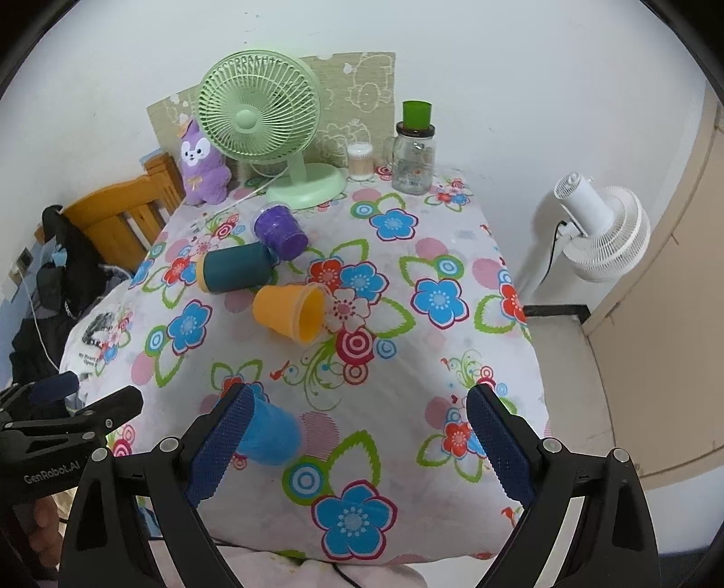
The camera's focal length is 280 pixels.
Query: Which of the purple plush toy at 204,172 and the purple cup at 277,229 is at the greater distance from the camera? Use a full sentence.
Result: Between the purple plush toy at 204,172 and the purple cup at 277,229, the object deeper in the scene is the purple plush toy.
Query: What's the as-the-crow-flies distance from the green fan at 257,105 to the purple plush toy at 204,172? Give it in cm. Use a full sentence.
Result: The estimated distance from the purple plush toy at 204,172 to the green fan at 257,105 is 27.7 cm.
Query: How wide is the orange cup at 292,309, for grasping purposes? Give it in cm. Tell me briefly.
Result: The orange cup at 292,309 has a width of 6.1 cm.
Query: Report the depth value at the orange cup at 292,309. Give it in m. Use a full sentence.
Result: Seen from the camera, the orange cup at 292,309 lies at a depth of 0.297 m.
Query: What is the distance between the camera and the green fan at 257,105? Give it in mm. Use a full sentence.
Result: Seen from the camera, the green fan at 257,105 lies at a depth of 302 mm.
